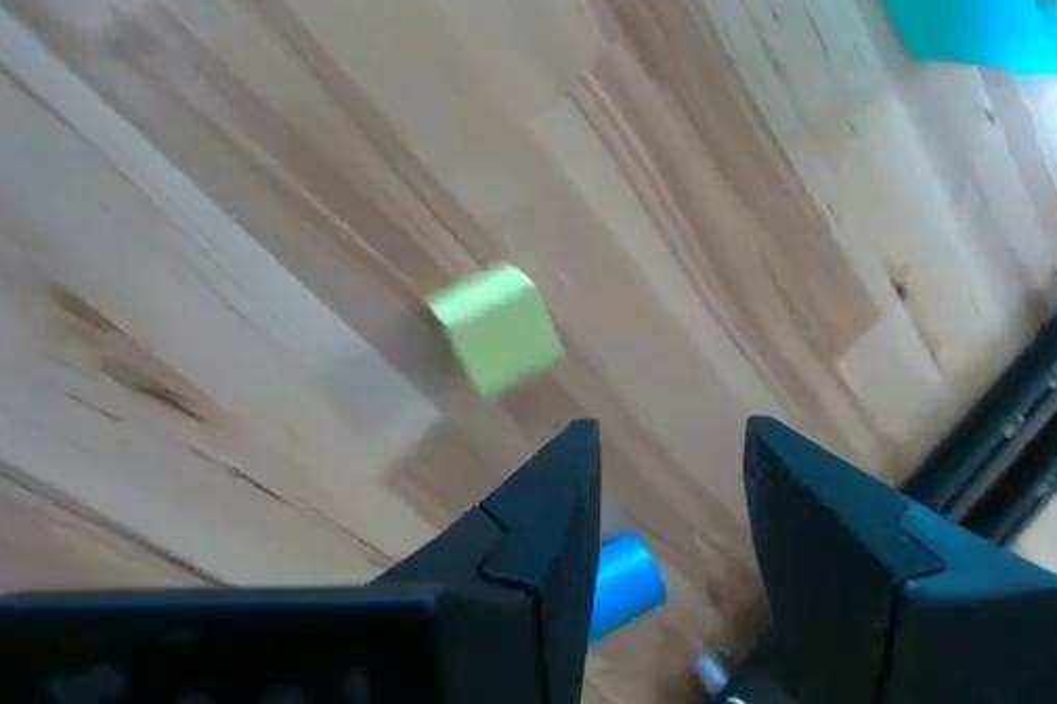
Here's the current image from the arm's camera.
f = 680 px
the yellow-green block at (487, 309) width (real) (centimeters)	3.1
